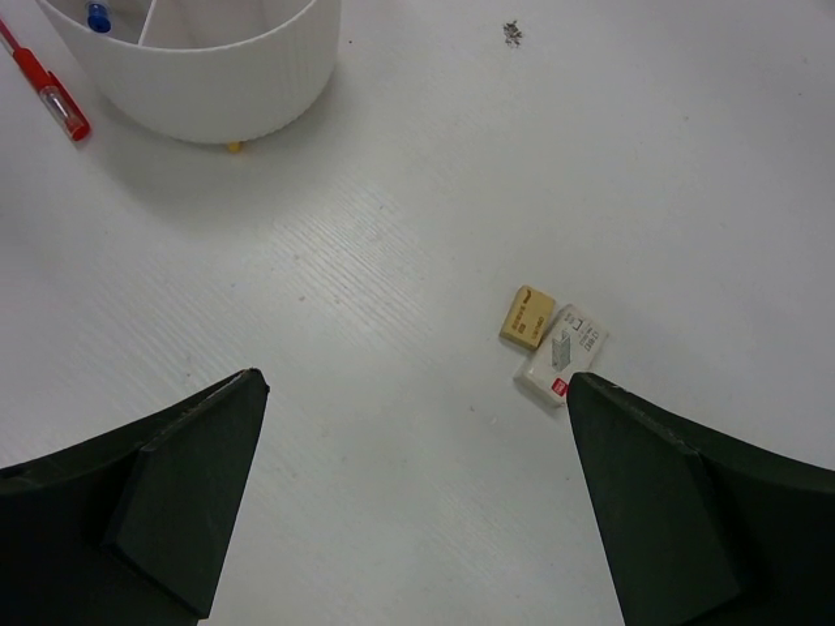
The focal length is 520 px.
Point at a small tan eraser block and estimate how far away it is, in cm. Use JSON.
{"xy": [526, 322], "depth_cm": 29.7}
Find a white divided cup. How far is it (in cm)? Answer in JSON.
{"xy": [204, 71], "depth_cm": 23.2}
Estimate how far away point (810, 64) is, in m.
0.399
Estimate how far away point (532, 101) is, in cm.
35.2
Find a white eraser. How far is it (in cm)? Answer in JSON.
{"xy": [566, 352], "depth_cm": 29.2}
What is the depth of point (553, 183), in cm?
33.8
